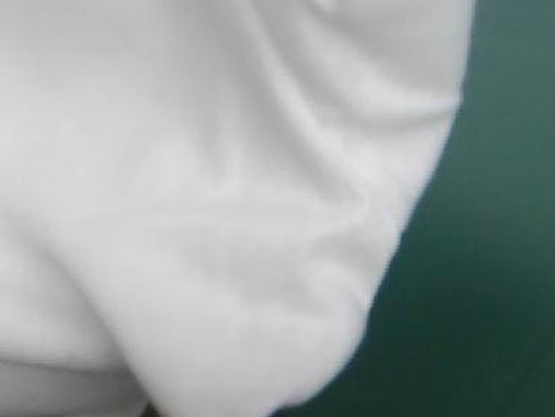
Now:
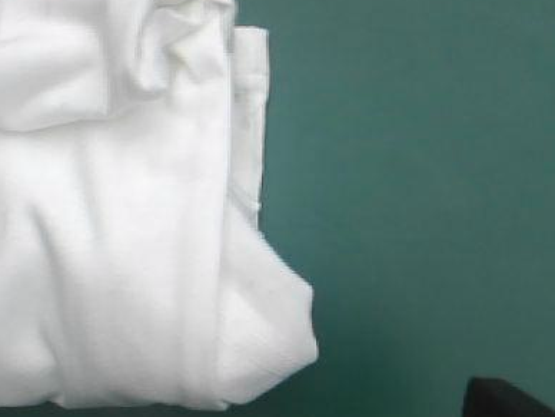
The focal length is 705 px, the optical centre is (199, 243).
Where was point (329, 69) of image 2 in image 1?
out of view
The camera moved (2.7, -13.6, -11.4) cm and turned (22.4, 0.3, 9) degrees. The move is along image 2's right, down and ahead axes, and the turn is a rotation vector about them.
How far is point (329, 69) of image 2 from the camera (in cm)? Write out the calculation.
Same point in image 1: out of view, so can't triangulate
Depth by eye ≈ 24.6 cm
